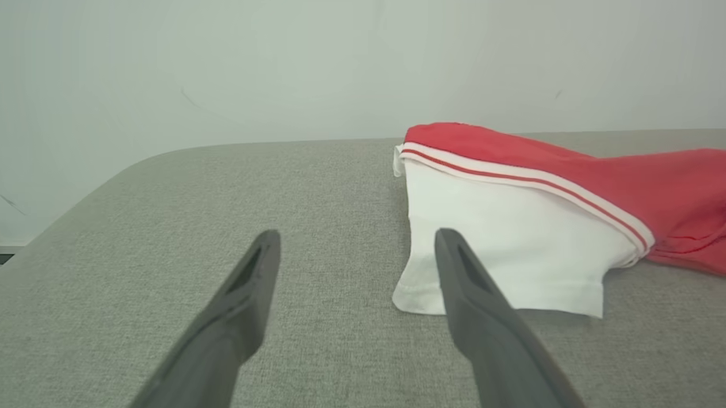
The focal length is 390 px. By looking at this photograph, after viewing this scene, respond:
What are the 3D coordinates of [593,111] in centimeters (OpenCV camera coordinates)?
(35.8, -14.3, 60.8)

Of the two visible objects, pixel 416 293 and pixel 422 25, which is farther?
pixel 422 25

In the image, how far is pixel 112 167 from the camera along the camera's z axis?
0.709m

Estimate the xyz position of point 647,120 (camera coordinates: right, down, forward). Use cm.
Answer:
(44.5, -13.0, 60.6)

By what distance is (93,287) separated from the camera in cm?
26.4

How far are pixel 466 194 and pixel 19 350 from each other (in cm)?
29.7

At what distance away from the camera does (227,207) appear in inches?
13.09

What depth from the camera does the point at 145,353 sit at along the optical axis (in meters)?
0.212

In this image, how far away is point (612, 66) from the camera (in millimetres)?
575

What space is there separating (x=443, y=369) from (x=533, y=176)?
0.132m

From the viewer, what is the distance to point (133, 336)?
0.223m

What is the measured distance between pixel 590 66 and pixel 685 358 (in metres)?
0.512

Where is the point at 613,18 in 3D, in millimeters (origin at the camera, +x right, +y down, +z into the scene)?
(348, -257, 547)

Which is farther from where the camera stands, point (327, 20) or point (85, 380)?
point (327, 20)

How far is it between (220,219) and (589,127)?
1.900 ft

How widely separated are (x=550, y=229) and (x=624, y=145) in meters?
0.243

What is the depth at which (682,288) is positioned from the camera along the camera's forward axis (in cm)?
21.8

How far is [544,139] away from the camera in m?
0.424

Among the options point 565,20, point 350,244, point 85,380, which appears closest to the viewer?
point 85,380

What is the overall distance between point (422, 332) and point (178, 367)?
0.534 feet

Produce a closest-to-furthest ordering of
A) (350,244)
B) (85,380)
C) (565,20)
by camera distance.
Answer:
1. (85,380)
2. (350,244)
3. (565,20)

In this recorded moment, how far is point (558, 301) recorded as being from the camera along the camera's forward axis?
0.195m
